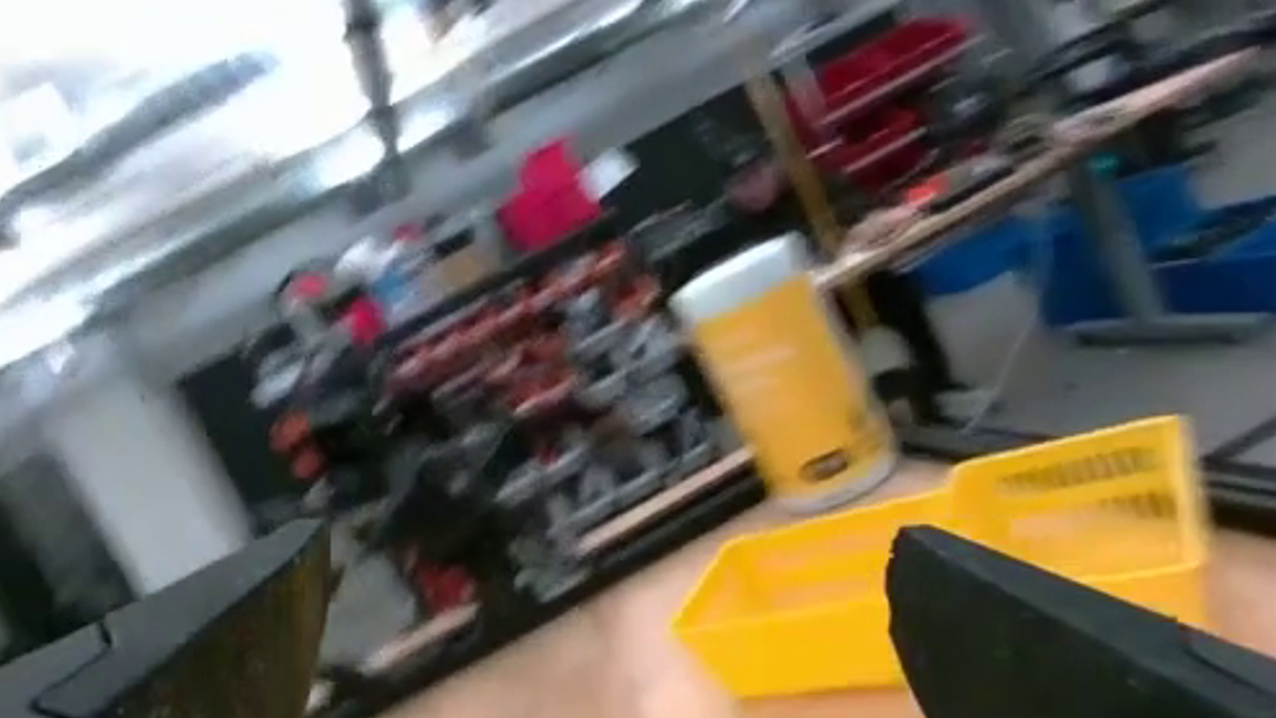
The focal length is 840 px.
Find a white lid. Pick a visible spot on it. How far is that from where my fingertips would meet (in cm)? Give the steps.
Where the fingertips would meet: pixel (602, 553), depth ≈ 10.9 cm
White lid: pixel (771, 262), depth ≈ 66.5 cm
Ahead = object depth - fingertip depth = 66.5 - 10.9 = 55.6 cm
Right of the fingertips ≈ 18.8 cm
Down from the fingertips ≈ -13.7 cm
Total distance = √(ahead² + right² + down²) = √(55.6² + 18.8² + (-13.7)²) = 60.3 cm
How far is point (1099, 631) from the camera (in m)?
0.07
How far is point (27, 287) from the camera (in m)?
3.89
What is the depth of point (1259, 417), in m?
1.97
